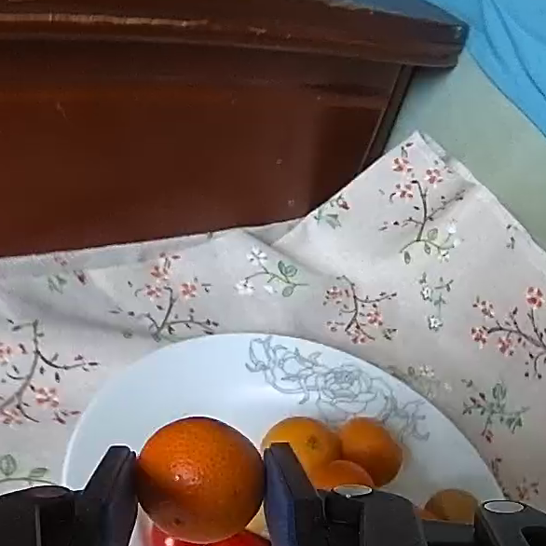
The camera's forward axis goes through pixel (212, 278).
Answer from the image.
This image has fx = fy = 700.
Q1. What is the 3D position of the small round orange tangerine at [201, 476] relative to the camera, given as x, y, z in inches with axes x right, y up, z backward?
A1. (0.0, -1.5, -5.5)

